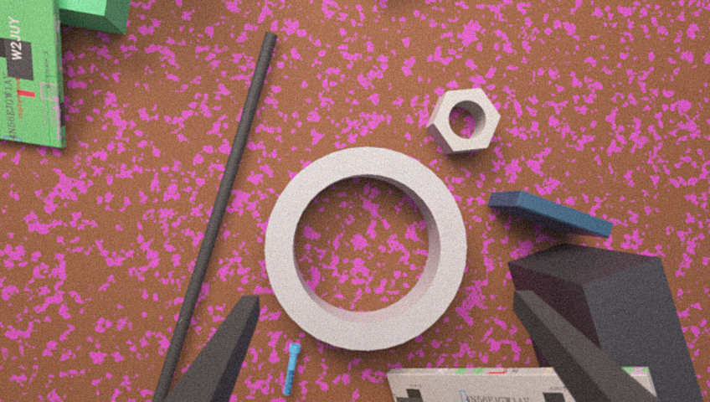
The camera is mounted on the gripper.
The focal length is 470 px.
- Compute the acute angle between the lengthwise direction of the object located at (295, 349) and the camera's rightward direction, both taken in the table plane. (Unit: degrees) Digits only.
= 80
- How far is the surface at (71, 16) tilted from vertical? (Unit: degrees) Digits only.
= 0
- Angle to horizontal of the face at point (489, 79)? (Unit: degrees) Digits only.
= 0
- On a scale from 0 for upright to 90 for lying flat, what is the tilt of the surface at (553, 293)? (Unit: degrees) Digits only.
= 0
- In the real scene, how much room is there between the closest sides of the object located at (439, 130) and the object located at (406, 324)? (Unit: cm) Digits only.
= 2
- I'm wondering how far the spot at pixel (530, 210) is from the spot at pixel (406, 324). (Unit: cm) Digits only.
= 8
